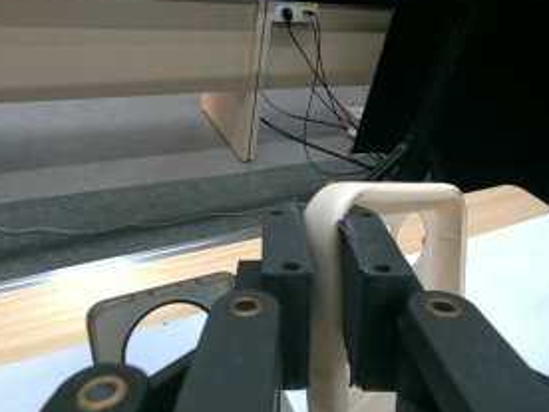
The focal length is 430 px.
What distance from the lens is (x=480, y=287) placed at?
45.6 cm

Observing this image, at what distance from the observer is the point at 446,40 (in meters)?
1.346

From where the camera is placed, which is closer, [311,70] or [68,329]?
[68,329]

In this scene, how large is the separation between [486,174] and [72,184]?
1464 mm

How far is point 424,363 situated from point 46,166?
1.895 m

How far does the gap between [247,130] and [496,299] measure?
4.877ft

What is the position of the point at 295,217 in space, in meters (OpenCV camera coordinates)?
(0.005, 0.003, 0.107)

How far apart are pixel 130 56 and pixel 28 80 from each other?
12.85 inches

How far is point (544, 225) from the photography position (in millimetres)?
568

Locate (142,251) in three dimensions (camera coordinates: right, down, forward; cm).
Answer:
(-42.4, 14.7, 139.4)

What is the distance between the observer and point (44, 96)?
1.443m

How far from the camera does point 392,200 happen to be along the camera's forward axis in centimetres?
12.4

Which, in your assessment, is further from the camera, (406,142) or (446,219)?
(406,142)

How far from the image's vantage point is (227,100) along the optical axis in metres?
1.929

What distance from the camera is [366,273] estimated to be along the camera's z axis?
0.254ft

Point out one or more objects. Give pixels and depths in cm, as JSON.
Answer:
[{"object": "thin case wall", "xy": [329, 299], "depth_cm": 9.6}]

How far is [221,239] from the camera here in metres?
1.485

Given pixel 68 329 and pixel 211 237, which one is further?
pixel 211 237
